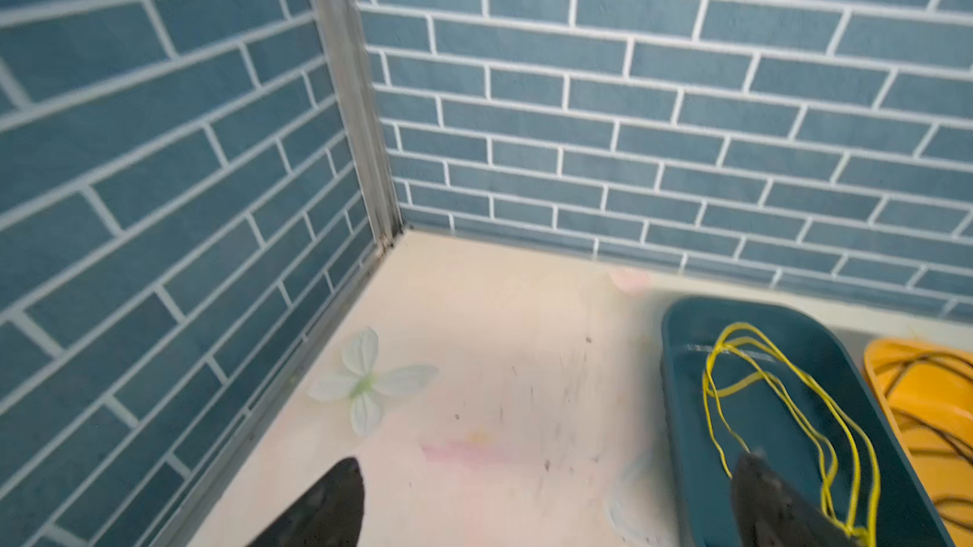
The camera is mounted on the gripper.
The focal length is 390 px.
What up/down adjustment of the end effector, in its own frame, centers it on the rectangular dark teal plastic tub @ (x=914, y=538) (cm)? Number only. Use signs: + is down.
19
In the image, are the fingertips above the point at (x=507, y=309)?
no
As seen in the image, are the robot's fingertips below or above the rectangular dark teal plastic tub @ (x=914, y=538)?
above
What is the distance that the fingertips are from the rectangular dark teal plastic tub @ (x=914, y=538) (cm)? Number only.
33
